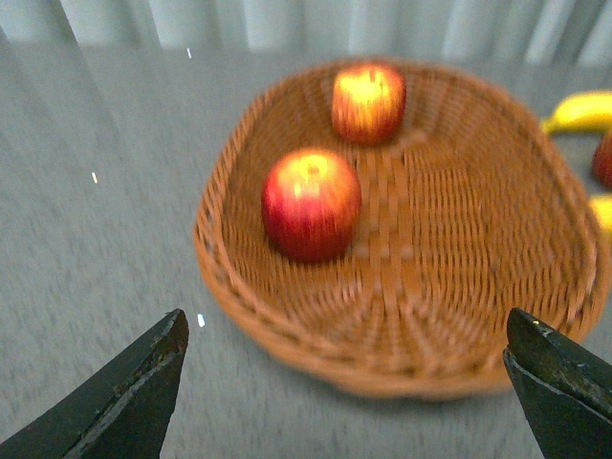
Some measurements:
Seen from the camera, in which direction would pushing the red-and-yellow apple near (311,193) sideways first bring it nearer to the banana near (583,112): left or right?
right
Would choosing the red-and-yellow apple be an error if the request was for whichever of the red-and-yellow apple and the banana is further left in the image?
no
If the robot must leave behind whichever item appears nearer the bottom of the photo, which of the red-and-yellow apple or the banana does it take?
the banana
